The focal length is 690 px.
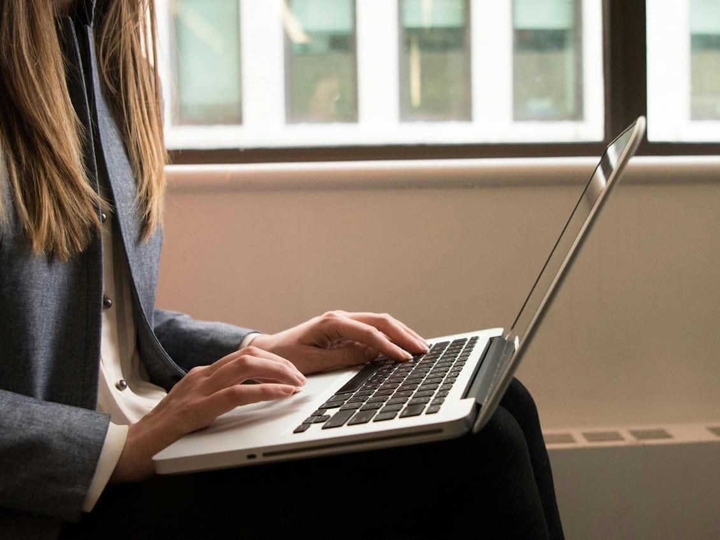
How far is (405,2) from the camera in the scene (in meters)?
1.46

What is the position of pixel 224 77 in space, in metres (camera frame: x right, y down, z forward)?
(-0.28, -0.41, 1.47)

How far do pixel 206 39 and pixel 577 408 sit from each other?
1.08 metres

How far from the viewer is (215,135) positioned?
145 cm

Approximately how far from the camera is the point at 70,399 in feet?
2.22

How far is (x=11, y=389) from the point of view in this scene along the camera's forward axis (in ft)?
2.10

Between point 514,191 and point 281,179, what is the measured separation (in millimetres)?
455

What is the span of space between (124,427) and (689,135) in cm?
132

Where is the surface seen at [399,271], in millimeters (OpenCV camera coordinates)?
(77, 3, 1352)

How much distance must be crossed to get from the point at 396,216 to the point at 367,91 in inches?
12.0

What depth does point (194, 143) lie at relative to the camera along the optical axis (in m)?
1.43

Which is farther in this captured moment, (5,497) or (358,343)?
(358,343)

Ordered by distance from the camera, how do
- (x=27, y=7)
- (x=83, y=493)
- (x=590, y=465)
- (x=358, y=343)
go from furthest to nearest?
(x=590, y=465) > (x=358, y=343) > (x=27, y=7) > (x=83, y=493)

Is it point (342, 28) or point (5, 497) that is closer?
point (5, 497)

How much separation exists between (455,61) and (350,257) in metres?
0.49

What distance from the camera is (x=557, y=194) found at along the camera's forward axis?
1.35 meters

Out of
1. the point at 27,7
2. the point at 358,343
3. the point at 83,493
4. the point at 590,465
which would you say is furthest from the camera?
the point at 590,465

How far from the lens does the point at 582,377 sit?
137cm

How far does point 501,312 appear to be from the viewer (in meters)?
1.36

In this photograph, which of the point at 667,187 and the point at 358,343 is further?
the point at 667,187

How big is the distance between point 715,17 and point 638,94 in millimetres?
262

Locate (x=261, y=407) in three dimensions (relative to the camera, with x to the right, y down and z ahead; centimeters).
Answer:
(-9, 13, 65)

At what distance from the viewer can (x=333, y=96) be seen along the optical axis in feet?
4.81
